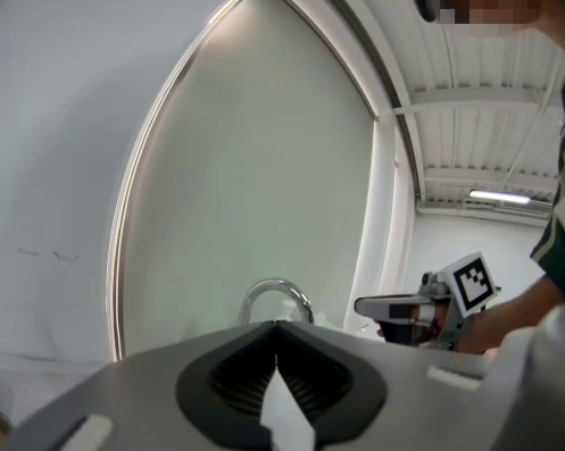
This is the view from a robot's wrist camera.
- range to the faucet at pixel (273, 284): 11.7 inches
- real distance the faucet at pixel (273, 284) to point (132, 232): 13.8 inches
- point (133, 319) distance from viewpoint: 12.1 inches
- point (425, 205) vs point (132, 232) closest: point (132, 232)
- camera depth of point (348, 242): 47.3 inches
